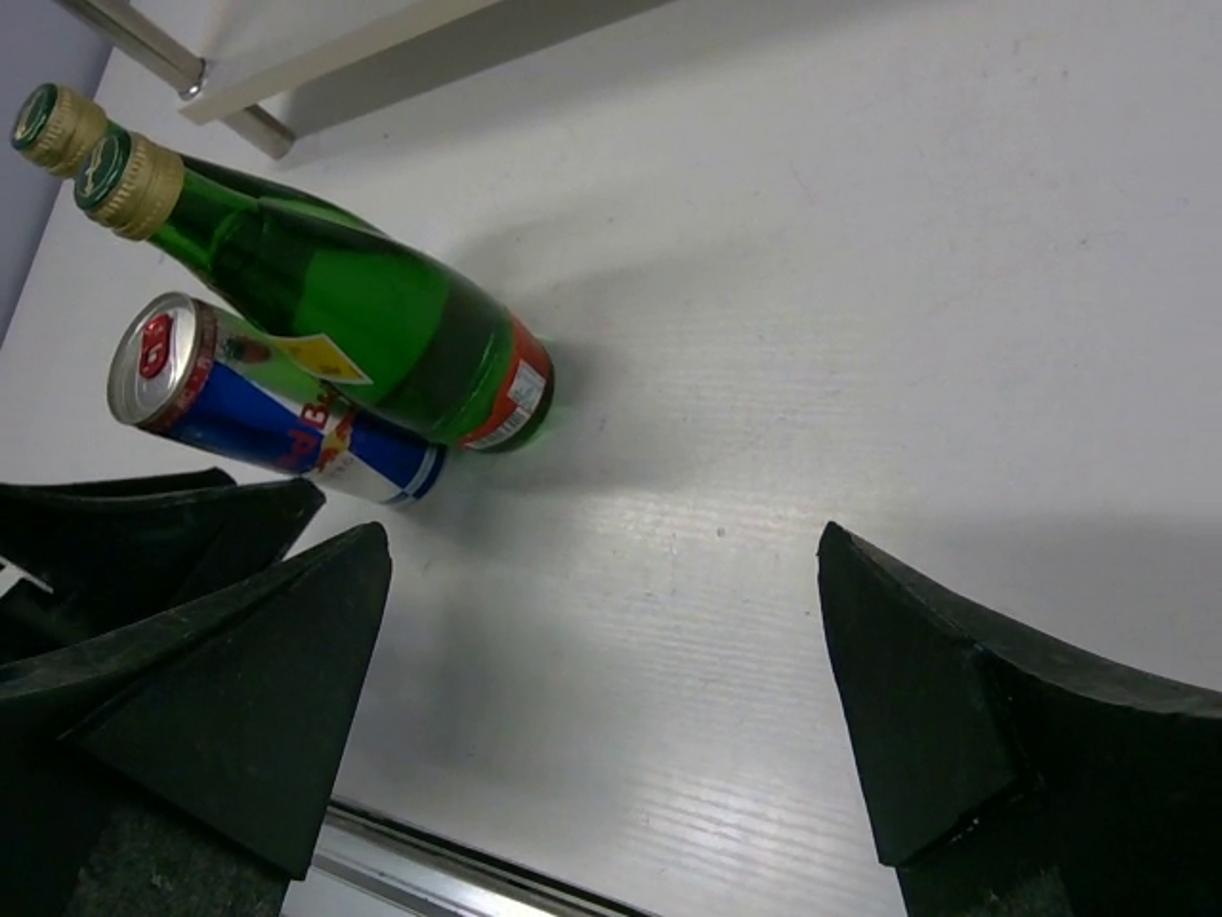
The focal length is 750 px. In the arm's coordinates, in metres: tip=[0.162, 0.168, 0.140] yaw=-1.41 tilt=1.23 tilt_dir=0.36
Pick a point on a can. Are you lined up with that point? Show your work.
Can: at (201, 381)
Going straight down, the gripper lands at: (801, 610)
Offset right in the picture ≈ -0.167 m
Offset up in the picture ≈ 0.074 m
Picture right, in the arm's axes = (cos(yaw), sin(yaw)) = (cos(-1.41), sin(-1.41)) = (0.160, -0.987)
Picture up, in the arm's axes = (-sin(yaw), cos(yaw)) = (0.987, 0.160)
Move = offset right × picture right + offset up × picture up = -0.167 × (0.160, -0.987) + 0.074 × (0.987, 0.160) = (0.046, 0.177) m
Goal = tip + move = (0.162, 0.168) + (0.046, 0.177) = (0.208, 0.345) m
Distance to move = √(0.046² + 0.177²) = 0.183 m
Lined up (within 0.02 m)? 0.183 ≥ 0.02, so no
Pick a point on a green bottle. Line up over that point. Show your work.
Green bottle: at (371, 316)
Going straight down, the gripper lands at: (801, 610)
Offset right in the picture ≈ -0.110 m
Offset up in the picture ≈ 0.093 m
Picture right, in the arm's axes = (cos(yaw), sin(yaw)) = (cos(-1.41), sin(-1.41)) = (0.160, -0.987)
Picture up, in the arm's axes = (-sin(yaw), cos(yaw)) = (0.987, 0.160)
Move = offset right × picture right + offset up × picture up = -0.110 × (0.160, -0.987) + 0.093 × (0.987, 0.160) = (0.074, 0.123) m
Goal = tip + move = (0.162, 0.168) + (0.074, 0.123) = (0.236, 0.291) m
Distance to move = √(0.074² + 0.123²) = 0.144 m
Lined up already (within 0.02 m)? 0.144 ≥ 0.02, so no
